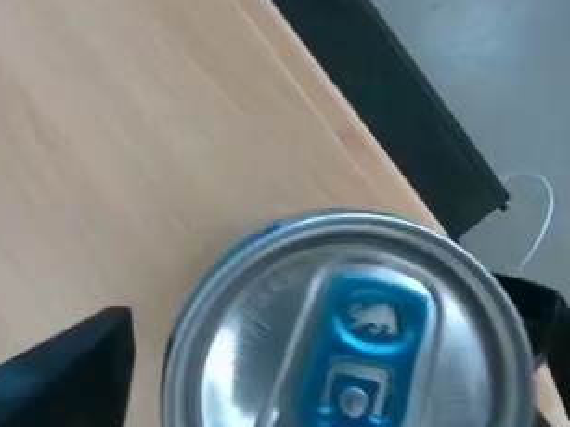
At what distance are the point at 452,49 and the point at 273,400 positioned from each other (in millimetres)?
1203

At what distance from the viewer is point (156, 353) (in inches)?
8.45

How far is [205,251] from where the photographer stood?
8.56 inches

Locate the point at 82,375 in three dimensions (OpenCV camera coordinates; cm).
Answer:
(-2.8, 2.3, 8.5)

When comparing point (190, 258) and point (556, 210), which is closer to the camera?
point (190, 258)

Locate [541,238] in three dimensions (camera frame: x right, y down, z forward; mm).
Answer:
(531, 52, 1235)

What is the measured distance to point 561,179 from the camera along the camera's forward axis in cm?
124.8

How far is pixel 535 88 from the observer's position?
1252 millimetres

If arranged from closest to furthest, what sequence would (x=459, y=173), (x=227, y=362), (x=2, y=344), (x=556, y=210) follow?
(x=227, y=362)
(x=2, y=344)
(x=459, y=173)
(x=556, y=210)

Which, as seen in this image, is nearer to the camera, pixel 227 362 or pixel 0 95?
pixel 227 362

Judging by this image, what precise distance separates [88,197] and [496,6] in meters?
1.228

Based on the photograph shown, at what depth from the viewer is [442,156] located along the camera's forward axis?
723mm

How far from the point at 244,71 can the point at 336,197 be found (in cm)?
5.7

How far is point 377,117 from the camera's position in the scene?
717 millimetres

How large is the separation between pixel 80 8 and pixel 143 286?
0.328ft

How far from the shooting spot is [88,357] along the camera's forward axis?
8.6cm

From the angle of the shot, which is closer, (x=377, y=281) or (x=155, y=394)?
(x=377, y=281)

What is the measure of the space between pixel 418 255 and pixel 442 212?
0.587 metres

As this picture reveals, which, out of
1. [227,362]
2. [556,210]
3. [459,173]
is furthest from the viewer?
[556,210]

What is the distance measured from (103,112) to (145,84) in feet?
0.059

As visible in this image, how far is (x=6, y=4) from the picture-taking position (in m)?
0.213

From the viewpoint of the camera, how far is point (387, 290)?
14.7cm

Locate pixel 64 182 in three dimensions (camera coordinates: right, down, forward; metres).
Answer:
(-0.077, -0.011, 0.213)
